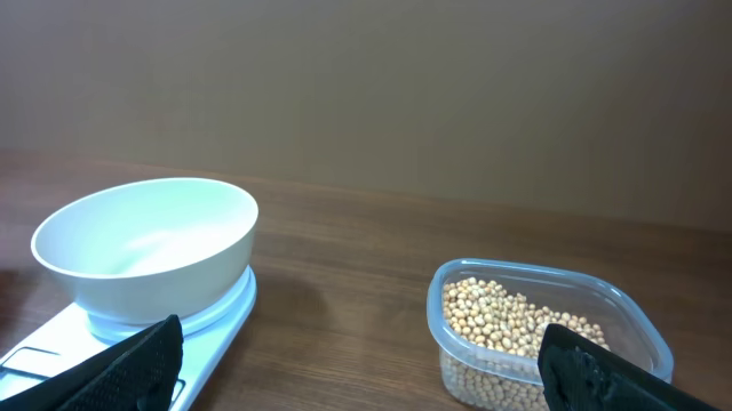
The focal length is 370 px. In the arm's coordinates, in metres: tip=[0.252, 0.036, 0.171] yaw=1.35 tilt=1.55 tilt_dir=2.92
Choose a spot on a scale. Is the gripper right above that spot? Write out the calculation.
Scale: pixel (77, 335)
Going straight down, the gripper lands: below the image
Offset right in the image ≈ -0.220 m
Offset up in the image ≈ 0.147 m
Image right, in the arm's axes = (cos(yaw), sin(yaw)) = (cos(1.35), sin(1.35)) = (0.219, 0.976)
Image up, in the arm's axes = (-sin(yaw), cos(yaw)) = (-0.976, 0.219)
Move = offset right × image right + offset up × image up = -0.220 × (0.219, 0.976) + 0.147 × (-0.976, 0.219) = (-0.192, -0.183) m
Goal = tip + move = (0.252, 0.036) + (-0.192, -0.183) = (0.060, -0.147) m
Length of the move = √((-0.192)² + (-0.183)²) = 0.265 m
Lined up (within 0.02 m)? 0.265 ≥ 0.02, so no
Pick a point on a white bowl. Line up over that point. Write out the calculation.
White bowl: pixel (143, 247)
Going straight down, the gripper lands: below the image
Offset right in the image ≈ -0.212 m
Offset up in the image ≈ 0.241 m
Image right, in the arm's axes = (cos(yaw), sin(yaw)) = (cos(1.35), sin(1.35)) = (0.219, 0.976)
Image up, in the arm's axes = (-sin(yaw), cos(yaw)) = (-0.976, 0.219)
Move = offset right × image right + offset up × image up = -0.212 × (0.219, 0.976) + 0.241 × (-0.976, 0.219) = (-0.282, -0.154) m
Goal = tip + move = (0.252, 0.036) + (-0.282, -0.154) = (-0.030, -0.118) m
Length of the move = √((-0.282)² + (-0.154)²) = 0.321 m
Already lined up (within 0.02 m)? 0.321 ≥ 0.02, so no
